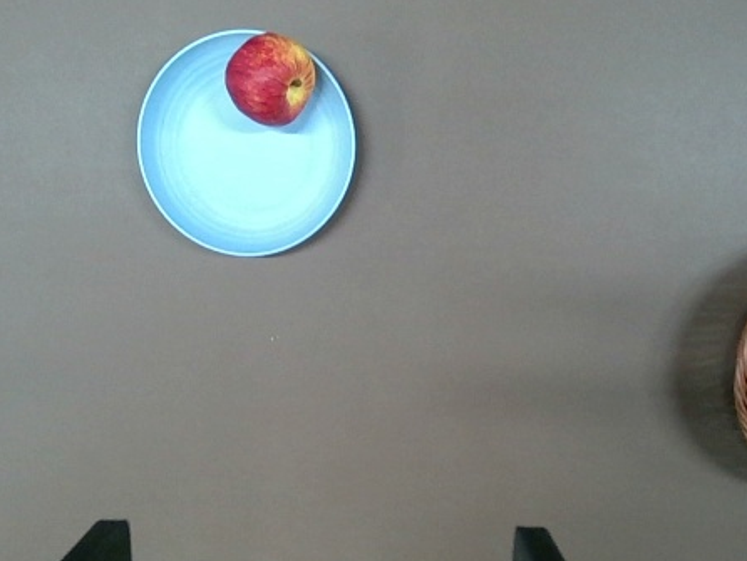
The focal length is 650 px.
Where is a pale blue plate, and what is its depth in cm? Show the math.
Position in the image: (245, 186)
Endpoints: (144, 98), (345, 190)
Size in the image = √((345 − 144)² + (190 − 98)²) = 221 px
Real size ≈ 19.9 cm
Depth = focal length × real size ÷ size in the image = 650 × 19.9 ÷ 221 = 58.5 cm
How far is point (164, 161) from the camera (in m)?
0.601
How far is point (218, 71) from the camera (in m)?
0.589
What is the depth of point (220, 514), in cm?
67.6
